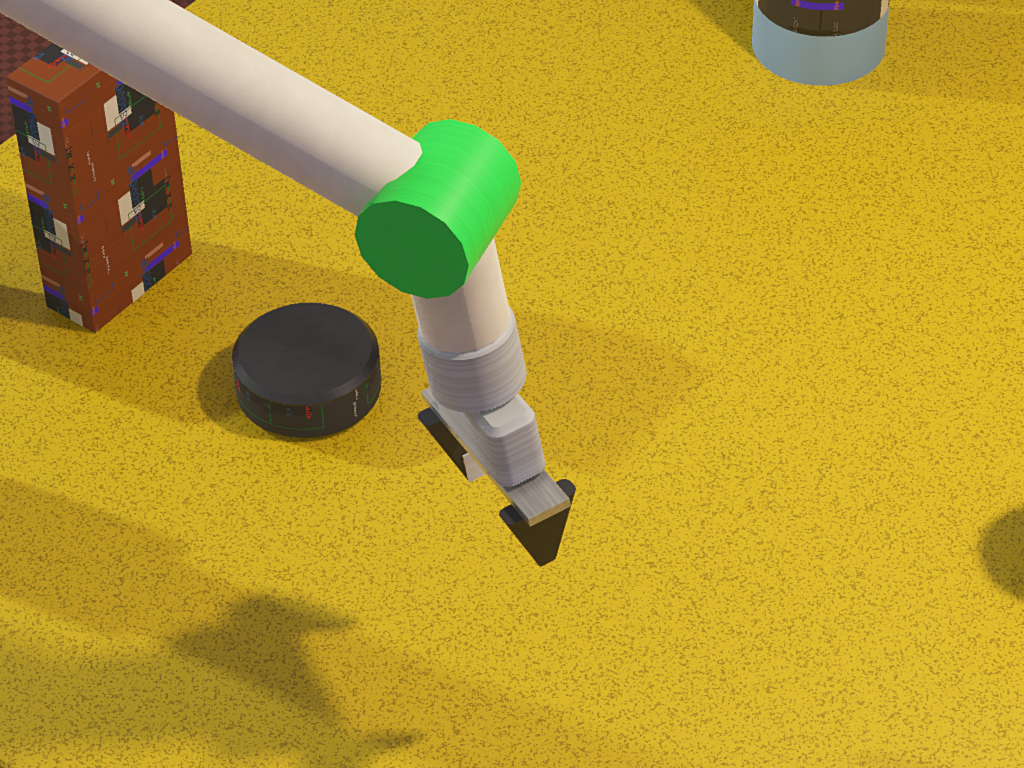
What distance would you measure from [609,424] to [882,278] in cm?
20.7

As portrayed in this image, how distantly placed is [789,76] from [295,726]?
609 mm

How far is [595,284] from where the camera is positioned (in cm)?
178.7

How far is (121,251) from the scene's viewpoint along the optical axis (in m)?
1.750

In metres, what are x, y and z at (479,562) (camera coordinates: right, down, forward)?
(-0.018, 0.098, 1.628)

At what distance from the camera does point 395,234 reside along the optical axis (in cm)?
134.0

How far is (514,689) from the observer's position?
156.3 centimetres

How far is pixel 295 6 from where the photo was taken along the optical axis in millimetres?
1990

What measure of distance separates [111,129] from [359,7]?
0.340 m

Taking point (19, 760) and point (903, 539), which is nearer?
point (19, 760)

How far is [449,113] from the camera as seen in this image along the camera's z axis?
190.6 centimetres

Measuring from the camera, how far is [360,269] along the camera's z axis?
180.1cm

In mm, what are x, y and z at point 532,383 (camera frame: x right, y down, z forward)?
(12, 0, 1727)

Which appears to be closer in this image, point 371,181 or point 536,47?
point 371,181

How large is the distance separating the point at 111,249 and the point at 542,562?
40.9 cm

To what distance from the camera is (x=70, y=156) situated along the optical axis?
1671mm
